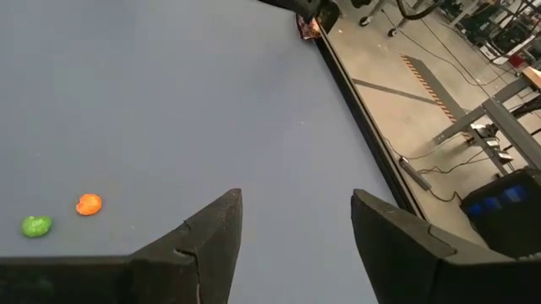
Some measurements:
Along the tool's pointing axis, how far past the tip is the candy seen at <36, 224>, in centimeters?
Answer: 5.5
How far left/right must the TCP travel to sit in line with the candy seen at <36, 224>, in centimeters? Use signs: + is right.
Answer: -16.6
